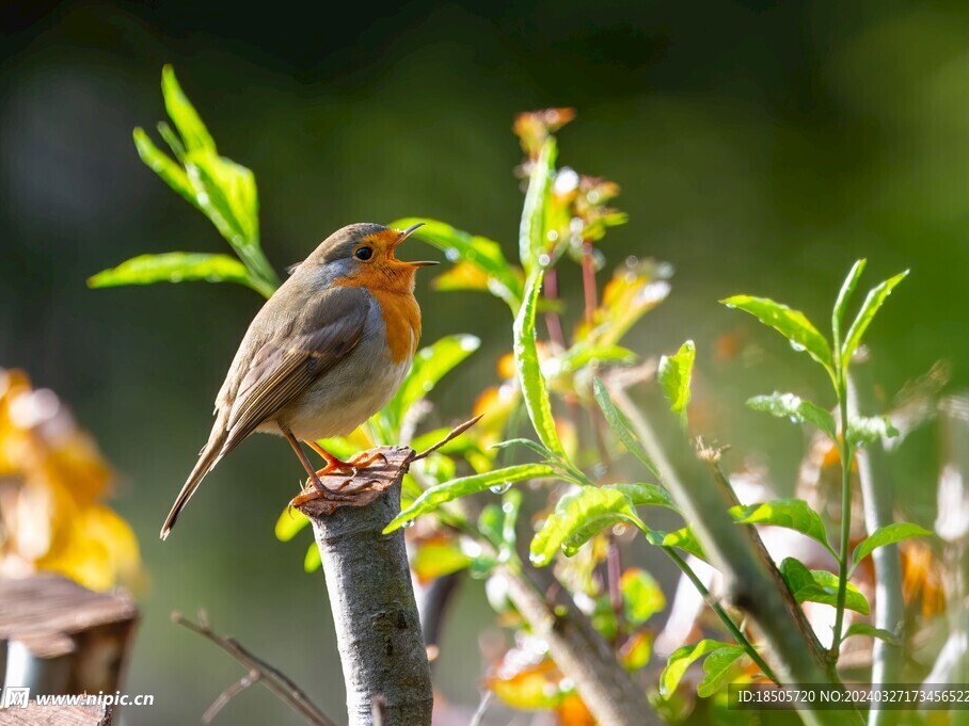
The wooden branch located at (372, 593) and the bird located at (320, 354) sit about 17.3 centimetres from each other.
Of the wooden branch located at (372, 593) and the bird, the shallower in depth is the wooden branch.
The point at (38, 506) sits 74.8 centimetres from the camera.
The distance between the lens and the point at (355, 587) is 51.5 centimetres.
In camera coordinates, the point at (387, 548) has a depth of 51.9 centimetres.
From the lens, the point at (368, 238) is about 72.7 centimetres away.
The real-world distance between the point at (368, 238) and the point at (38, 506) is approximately 18.9 centimetres.
